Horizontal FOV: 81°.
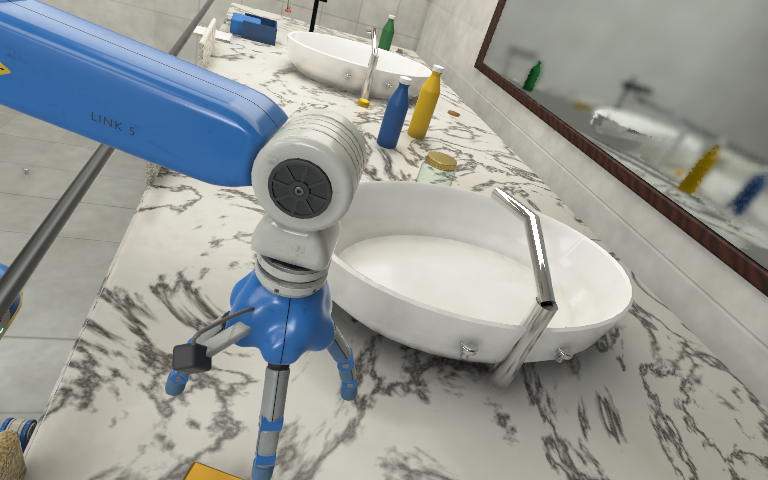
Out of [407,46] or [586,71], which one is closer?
[586,71]

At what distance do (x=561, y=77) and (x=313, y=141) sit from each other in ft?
6.663

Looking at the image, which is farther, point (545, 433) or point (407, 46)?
point (407, 46)

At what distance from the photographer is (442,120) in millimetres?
1974

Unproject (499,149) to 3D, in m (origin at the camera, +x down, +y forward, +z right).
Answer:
(-0.372, 1.857, 0.475)

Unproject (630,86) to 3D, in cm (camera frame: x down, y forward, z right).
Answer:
(-55.7, 163.7, 89.5)

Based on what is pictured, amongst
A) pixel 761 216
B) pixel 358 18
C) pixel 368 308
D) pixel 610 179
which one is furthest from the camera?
pixel 358 18

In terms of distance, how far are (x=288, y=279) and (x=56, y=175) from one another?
8.741ft

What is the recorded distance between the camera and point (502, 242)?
3.614 feet

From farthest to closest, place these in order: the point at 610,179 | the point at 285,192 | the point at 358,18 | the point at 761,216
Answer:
the point at 358,18
the point at 610,179
the point at 761,216
the point at 285,192

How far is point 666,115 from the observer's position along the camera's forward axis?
4.863 feet

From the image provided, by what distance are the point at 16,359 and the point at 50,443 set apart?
134.5 cm

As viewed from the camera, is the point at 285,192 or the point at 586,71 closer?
the point at 285,192

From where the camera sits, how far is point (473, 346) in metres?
0.690

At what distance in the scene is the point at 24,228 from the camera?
201.4 cm

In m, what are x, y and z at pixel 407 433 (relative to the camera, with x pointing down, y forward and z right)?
(0.271, 0.633, 0.033)

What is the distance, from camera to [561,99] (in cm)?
199.3

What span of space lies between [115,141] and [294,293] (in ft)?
0.532

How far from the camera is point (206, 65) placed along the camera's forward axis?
169.8cm

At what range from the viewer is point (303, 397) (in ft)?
2.080

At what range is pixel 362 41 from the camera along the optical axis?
298.6 centimetres

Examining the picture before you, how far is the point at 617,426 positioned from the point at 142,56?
2.749 ft

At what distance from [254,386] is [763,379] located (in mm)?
1256
